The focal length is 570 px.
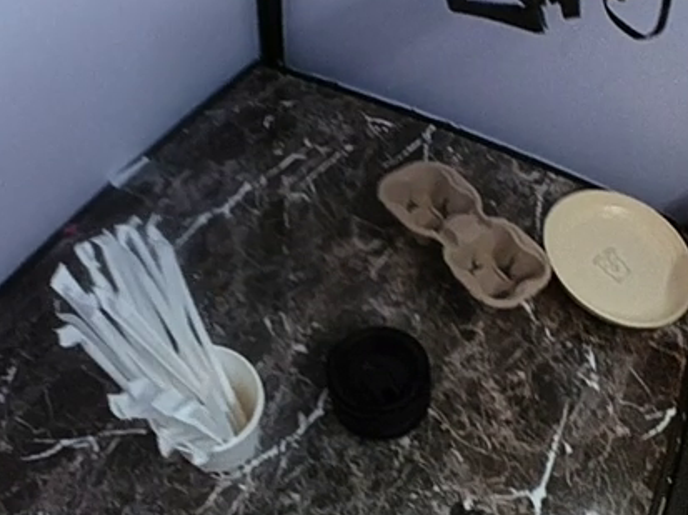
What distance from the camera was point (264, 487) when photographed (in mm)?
467

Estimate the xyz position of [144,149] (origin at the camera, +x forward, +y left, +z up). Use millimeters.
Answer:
(748, 276, 150)

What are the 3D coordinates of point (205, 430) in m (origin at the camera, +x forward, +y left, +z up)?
(0.354, 0.089, -0.113)

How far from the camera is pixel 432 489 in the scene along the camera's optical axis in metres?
0.47

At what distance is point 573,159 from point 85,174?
2.212ft

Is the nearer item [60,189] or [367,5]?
[60,189]

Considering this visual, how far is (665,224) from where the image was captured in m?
0.64

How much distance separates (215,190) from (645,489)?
584mm

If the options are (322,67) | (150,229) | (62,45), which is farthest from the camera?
(322,67)

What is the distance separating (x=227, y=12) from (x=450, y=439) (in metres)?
0.66

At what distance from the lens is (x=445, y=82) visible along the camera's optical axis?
81.3 cm

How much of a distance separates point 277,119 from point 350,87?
0.19 m

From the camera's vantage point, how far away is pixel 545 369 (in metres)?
0.55

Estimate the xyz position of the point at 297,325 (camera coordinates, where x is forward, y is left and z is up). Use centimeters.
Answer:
(57.2, 4.7, -6.9)

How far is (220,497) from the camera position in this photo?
0.46 meters

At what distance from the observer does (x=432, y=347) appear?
56.1 centimetres

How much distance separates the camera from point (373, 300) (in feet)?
1.96

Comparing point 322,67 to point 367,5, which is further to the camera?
point 322,67

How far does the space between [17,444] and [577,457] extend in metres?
0.53

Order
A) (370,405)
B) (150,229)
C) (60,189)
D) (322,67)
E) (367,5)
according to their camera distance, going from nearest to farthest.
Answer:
(150,229)
(370,405)
(60,189)
(367,5)
(322,67)

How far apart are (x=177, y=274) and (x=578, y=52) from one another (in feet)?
1.90

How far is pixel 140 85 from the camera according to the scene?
0.69m

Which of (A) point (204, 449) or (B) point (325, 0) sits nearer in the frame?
(A) point (204, 449)
